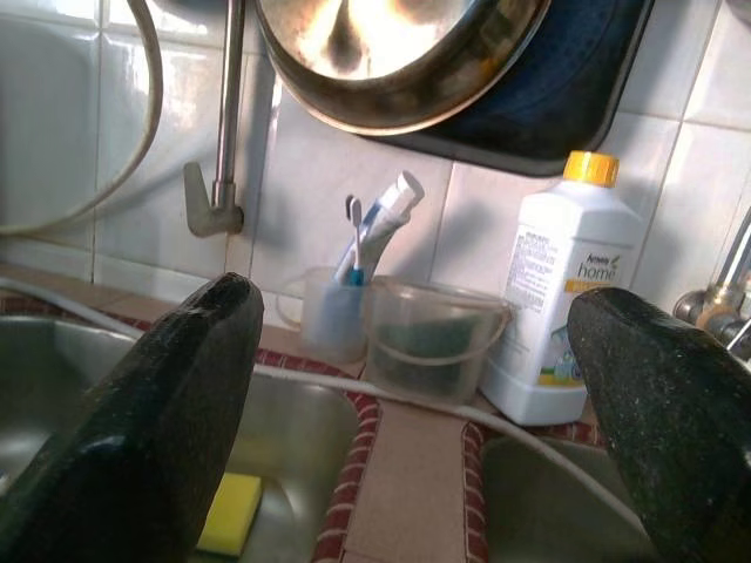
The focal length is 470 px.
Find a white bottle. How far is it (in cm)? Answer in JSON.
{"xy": [577, 235], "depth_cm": 35.7}
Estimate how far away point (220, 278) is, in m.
0.094
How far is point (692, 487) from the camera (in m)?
0.065
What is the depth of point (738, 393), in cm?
6.2
